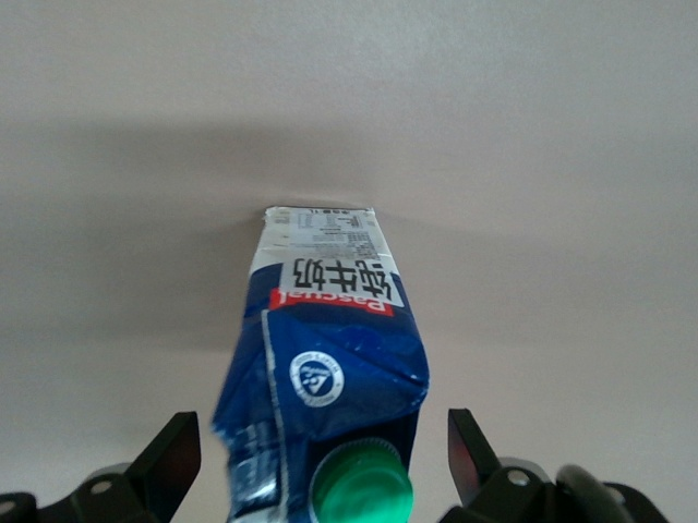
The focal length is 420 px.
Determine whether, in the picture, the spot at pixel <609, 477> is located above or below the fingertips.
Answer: In the picture, the spot at pixel <609, 477> is below the fingertips.
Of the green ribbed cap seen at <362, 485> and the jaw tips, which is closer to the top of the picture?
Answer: The jaw tips are nearer the top of the picture than the green ribbed cap seen at <362, 485>.
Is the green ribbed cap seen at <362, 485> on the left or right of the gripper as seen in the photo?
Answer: I'd say right.
